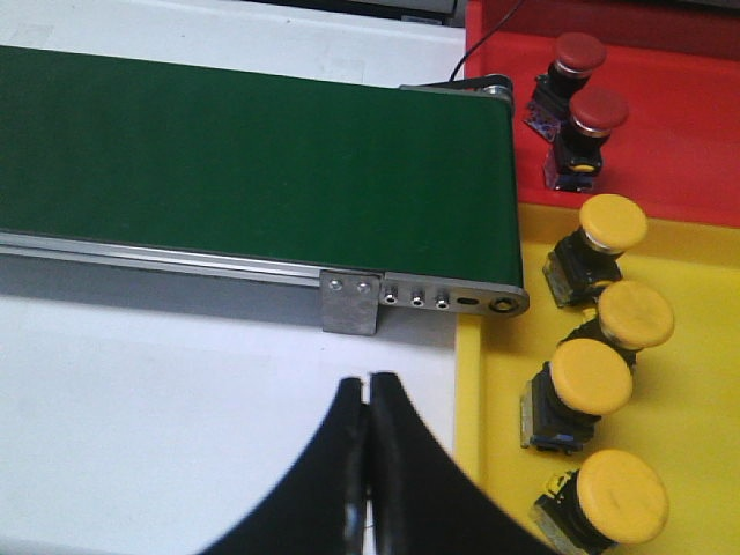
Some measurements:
distance camera to the yellow-capped button @ (622,497): 9 inches
direct distance the yellow-capped button @ (622,497)–the round red mushroom-capped button @ (579,51): 12 inches
the round red mushroom-capped button @ (579,51) z-depth: 16 inches
distance between the red plastic tray @ (672,158) and the yellow tray @ (679,422): 9 inches
